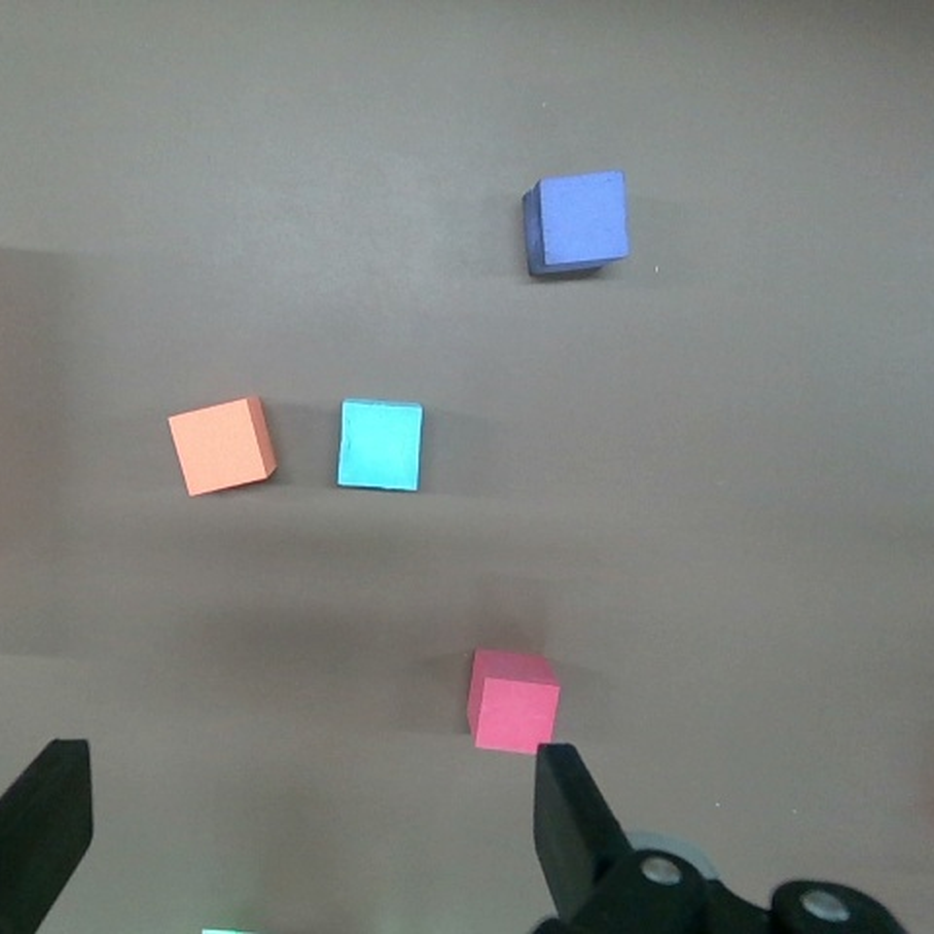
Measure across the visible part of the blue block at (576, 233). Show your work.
True span ≈ 6.2 cm
Edge pixels: (572, 178), (580, 269)
Apparent span = √((580 − 572)² + (269 − 178)²) = 91 px
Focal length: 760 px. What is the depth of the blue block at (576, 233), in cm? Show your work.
Depth = focal length × true span / apparent span = 760 × 6.2 / 91 = 51.8 cm
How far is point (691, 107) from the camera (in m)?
0.56
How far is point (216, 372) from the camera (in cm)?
60.5
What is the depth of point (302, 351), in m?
0.60
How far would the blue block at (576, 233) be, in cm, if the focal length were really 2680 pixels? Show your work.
Depth = focal length × true span / apparent span = 2680 × 6.2 / 91 = 182.6 cm
